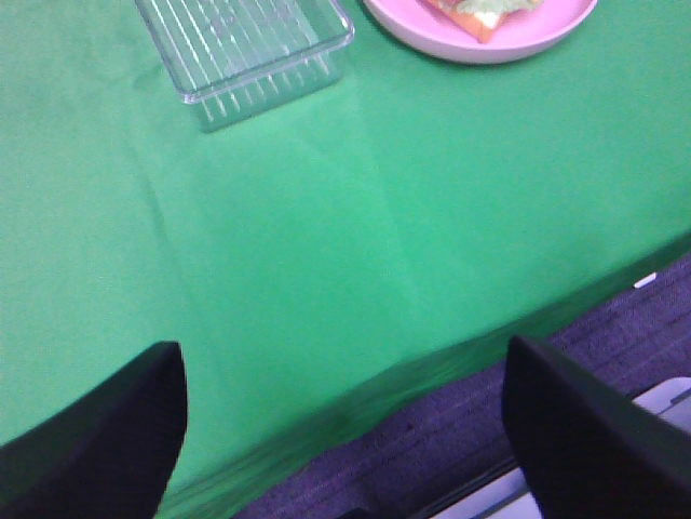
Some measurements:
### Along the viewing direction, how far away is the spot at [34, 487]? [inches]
Approx. 2.6 in

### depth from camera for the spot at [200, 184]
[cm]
Approx. 38.5 cm

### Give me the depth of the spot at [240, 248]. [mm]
Approx. 365 mm

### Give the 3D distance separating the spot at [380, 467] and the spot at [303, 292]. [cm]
Approx. 59.6 cm

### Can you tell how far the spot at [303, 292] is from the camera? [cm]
Approx. 35.4 cm

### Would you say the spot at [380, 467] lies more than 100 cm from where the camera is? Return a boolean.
False

